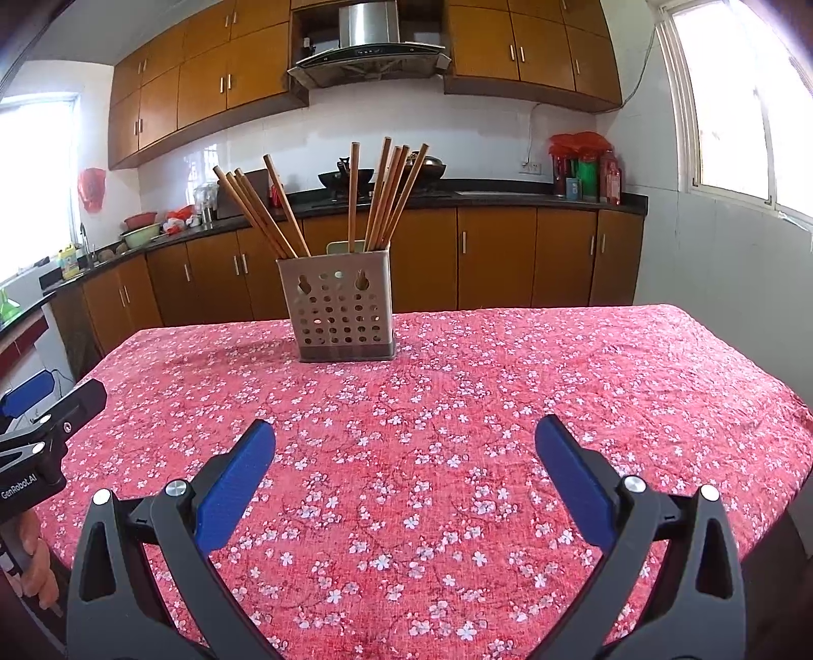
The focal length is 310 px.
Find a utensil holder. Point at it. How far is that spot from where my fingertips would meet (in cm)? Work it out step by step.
Where the fingertips would meet: at (408, 416), depth ≈ 12.9 cm
Utensil holder: at (337, 294), depth ≈ 36.0 cm
Ahead = object depth - fingertip depth = 36.0 - 12.9 = 23.1 cm
Right of the fingertips ≈ -8.2 cm
Down from the fingertips ≈ -7.8 cm
Straight-line distance = √(ahead² + right² + down²) = √(23.1² + (-8.2)² + (-7.8)²) = 25.7 cm
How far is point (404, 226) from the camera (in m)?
1.45
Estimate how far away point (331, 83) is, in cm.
149.3
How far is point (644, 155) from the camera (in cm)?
122.6
